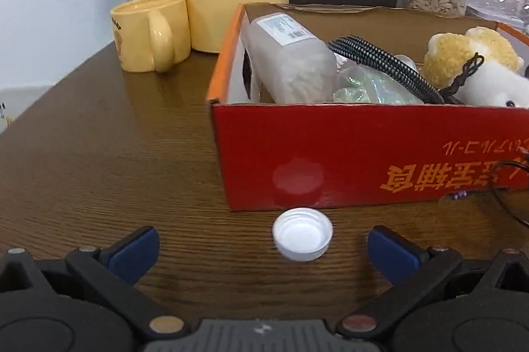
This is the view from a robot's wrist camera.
From this photo, how wide is the white cap at 302,231 (inches)? Just the number. -> 1
Find the depth of the white cap at 302,231. Use inches. Just the number. -> 6
please estimate depth for the red cardboard box
Use inches. Just the number. -> 6
